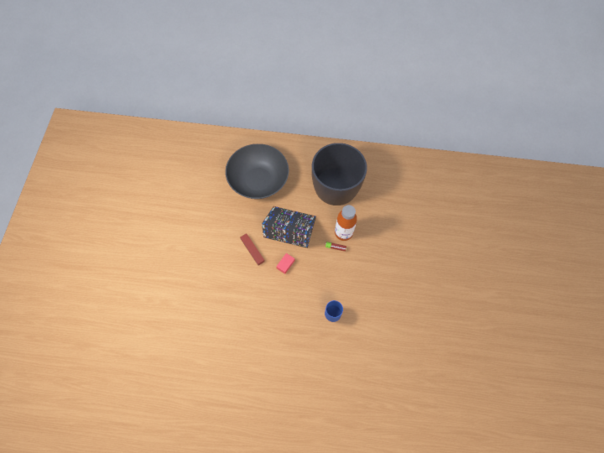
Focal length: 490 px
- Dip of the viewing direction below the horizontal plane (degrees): 66
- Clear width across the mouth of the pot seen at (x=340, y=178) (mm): 125
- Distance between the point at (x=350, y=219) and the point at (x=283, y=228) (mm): 156
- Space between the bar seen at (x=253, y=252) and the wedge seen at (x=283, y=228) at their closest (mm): 31
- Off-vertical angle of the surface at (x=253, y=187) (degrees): 88
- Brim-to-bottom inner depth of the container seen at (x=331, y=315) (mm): 40
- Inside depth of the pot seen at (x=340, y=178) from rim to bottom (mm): 96
